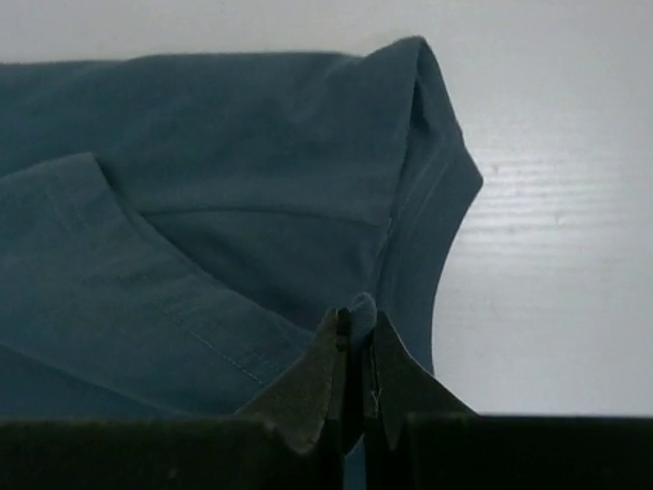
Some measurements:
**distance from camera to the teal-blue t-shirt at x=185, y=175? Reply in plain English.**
Along the camera's viewing axis, the teal-blue t-shirt at x=185, y=175 is 9.9 inches out.

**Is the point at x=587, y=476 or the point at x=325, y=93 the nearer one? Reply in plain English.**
Between the point at x=587, y=476 and the point at x=325, y=93, the one more in the foreground is the point at x=587, y=476.

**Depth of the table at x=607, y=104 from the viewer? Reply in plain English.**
Along the camera's viewing axis, the table at x=607, y=104 is 10.1 inches out.

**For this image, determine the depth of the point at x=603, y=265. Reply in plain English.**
The distance from the camera to the point at x=603, y=265 is 10.2 inches.

